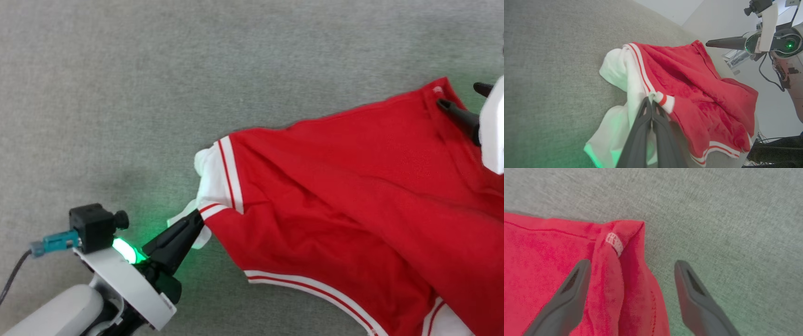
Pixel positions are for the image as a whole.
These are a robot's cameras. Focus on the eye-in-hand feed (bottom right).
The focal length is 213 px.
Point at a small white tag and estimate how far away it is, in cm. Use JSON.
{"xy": [615, 242], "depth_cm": 13.4}
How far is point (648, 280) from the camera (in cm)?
13.8
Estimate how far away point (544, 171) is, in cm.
16.5
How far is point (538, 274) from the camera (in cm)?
14.3
